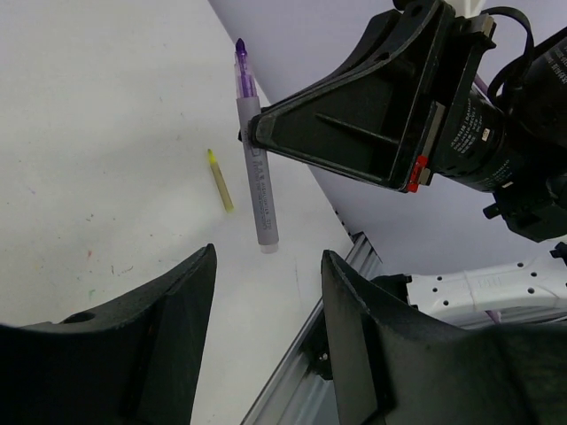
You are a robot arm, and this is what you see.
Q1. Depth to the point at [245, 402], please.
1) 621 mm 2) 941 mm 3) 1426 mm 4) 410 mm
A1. 4)

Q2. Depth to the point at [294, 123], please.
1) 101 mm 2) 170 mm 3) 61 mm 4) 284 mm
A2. 2)

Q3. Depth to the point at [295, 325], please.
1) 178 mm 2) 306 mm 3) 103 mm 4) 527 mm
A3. 4)

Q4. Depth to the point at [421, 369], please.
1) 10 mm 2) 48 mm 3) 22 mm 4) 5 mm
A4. 2)

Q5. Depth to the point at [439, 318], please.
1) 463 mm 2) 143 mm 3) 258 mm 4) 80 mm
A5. 1)

